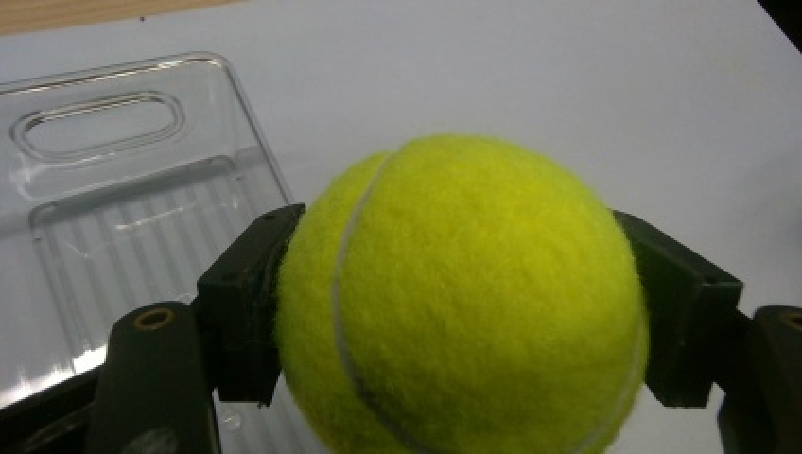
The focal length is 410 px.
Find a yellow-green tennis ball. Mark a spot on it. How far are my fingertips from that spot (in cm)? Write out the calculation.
Where the fingertips would meet: at (438, 250), depth ≈ 11.2 cm
Yellow-green tennis ball: at (460, 322), depth ≈ 6.0 cm
Ahead = object depth - fingertip depth = 6.0 - 11.2 = -5.2 cm
Right of the fingertips ≈ -0.2 cm
Down from the fingertips ≈ 0.8 cm
Distance = √(ahead² + right² + down²) = √((-5.2)² + (-0.2)² + 0.8²) = 5.3 cm
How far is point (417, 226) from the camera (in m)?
0.065
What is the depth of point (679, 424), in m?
0.243
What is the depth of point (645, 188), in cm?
30.5
